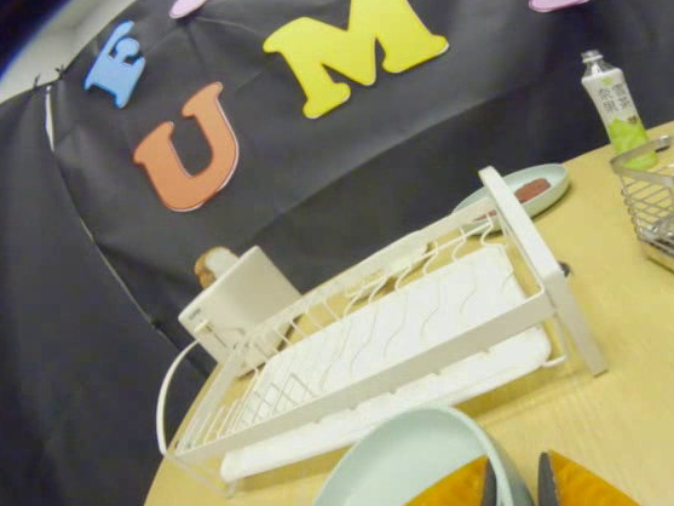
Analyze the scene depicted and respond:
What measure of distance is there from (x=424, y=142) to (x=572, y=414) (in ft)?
2.225

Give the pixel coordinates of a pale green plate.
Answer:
[391,476]

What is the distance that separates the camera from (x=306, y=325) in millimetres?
646

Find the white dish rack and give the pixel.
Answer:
(409, 343)

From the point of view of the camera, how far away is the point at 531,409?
206 millimetres

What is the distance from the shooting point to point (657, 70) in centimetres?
54.9

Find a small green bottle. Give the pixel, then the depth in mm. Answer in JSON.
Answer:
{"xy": [615, 104], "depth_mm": 375}

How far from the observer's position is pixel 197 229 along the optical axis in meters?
0.943

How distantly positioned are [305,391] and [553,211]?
426 millimetres

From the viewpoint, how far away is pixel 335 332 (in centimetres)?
50.1

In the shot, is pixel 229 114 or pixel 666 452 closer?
pixel 666 452

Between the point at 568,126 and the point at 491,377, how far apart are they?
680 millimetres

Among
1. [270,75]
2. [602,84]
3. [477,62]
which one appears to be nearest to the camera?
[602,84]

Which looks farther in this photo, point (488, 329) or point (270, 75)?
point (270, 75)

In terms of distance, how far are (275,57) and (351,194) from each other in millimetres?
425

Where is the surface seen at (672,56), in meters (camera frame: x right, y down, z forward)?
(0.636, -0.564, 0.522)

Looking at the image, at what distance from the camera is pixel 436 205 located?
30.74 inches

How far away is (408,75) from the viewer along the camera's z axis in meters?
0.718

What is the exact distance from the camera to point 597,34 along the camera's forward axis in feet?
1.880

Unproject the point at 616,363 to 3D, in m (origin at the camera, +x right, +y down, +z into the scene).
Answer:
(0.171, 0.080, 0.188)
